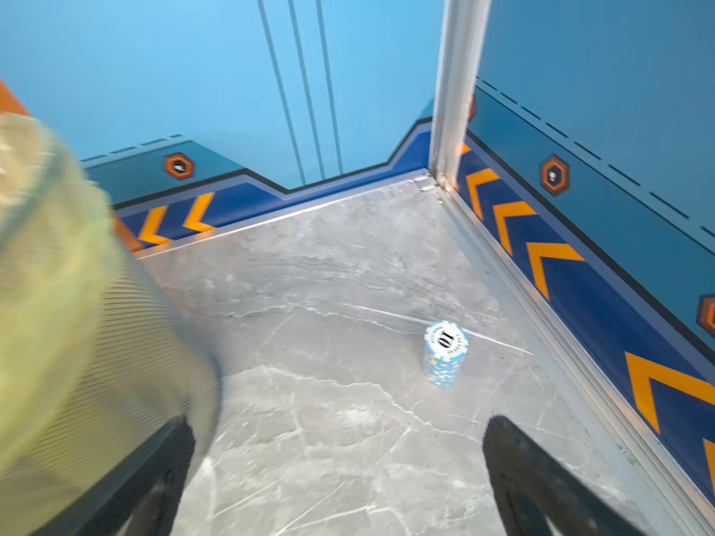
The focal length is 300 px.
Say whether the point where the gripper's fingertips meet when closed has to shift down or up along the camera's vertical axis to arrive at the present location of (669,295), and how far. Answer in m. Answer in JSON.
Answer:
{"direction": "up", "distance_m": 0.025}

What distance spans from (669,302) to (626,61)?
0.208 metres

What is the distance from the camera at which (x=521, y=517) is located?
0.279 feet

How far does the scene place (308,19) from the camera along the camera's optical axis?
38.5 centimetres

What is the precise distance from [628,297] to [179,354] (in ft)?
1.527

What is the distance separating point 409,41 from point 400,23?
0.027m

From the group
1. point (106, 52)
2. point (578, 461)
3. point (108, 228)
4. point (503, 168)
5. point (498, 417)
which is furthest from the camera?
point (503, 168)

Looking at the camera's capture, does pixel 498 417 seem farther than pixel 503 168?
No

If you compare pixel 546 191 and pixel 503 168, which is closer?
pixel 546 191

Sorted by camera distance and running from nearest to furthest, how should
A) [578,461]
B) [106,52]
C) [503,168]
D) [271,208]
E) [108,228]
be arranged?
[108,228]
[578,461]
[106,52]
[503,168]
[271,208]

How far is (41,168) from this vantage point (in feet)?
0.477

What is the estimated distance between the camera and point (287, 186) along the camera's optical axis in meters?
0.547

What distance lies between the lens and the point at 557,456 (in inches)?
11.87

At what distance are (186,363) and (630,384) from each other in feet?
1.593

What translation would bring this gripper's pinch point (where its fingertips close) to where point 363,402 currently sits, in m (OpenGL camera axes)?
(0.012, -0.091, -0.244)

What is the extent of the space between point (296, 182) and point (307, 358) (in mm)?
311

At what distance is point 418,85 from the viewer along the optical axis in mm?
493

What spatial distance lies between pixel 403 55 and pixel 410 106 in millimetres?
76

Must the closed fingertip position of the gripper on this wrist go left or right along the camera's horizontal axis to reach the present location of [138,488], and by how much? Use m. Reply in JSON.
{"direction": "left", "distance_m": 0.047}

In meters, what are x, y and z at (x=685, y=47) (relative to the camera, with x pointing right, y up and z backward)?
(0.243, 0.153, -0.237)

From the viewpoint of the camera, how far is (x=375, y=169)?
22.94 inches

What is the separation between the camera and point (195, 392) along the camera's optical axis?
30.3cm

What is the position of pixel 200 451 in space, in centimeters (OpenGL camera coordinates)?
(-16.6, -18.0, -31.0)

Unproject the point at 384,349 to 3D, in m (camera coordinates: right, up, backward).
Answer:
(0.032, -0.093, -0.376)

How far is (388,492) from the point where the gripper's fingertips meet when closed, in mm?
249

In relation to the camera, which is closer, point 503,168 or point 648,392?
point 648,392

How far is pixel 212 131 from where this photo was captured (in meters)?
0.442
